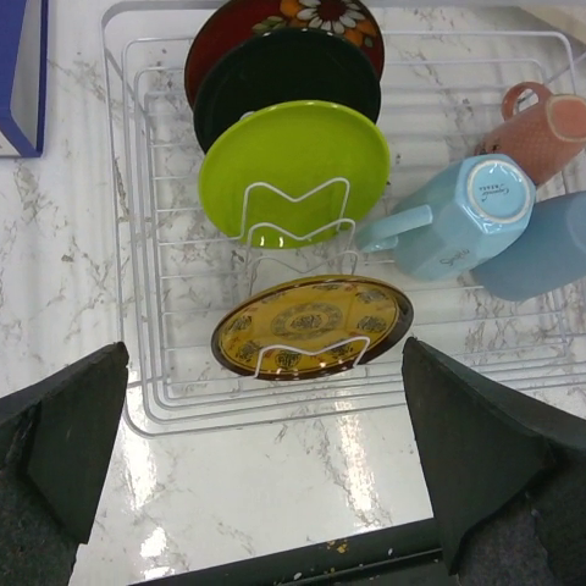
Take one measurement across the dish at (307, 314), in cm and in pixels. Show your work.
Actual size ≈ 14.8 cm
Opposite edges: (212, 352), (410, 302)
Size in pixels = √((410 - 212)² + (352 - 302)²) = 204 px
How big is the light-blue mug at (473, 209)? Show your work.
Actual size ≈ 12.3 cm
Opposite edges: (398, 264), (523, 173)
Size in pixels = √((523 - 398)² + (264 - 173)²) = 155 px
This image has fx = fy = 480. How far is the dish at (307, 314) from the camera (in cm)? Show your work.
Distance = focal length · actual size / size in pixels = 480 · 14.8 / 204 = 34.8 cm
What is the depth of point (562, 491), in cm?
6.7
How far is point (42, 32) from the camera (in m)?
0.44
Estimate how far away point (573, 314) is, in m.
0.47
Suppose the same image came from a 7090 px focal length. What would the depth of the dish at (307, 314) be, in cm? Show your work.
Distance = focal length · actual size / size in pixels = 7090 · 14.8 / 204 = 514.4 cm
